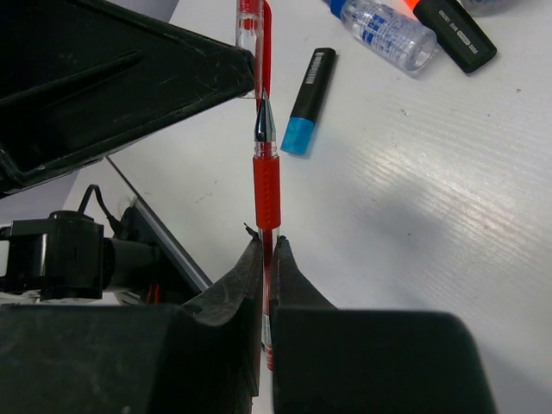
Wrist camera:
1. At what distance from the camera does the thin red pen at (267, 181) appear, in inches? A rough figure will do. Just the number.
5
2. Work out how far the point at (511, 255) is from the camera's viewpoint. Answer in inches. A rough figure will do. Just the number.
8
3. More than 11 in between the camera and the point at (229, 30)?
yes
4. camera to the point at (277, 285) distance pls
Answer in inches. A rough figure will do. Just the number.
4
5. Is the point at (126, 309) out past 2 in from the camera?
no
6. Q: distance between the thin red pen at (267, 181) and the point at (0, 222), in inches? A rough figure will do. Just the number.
26
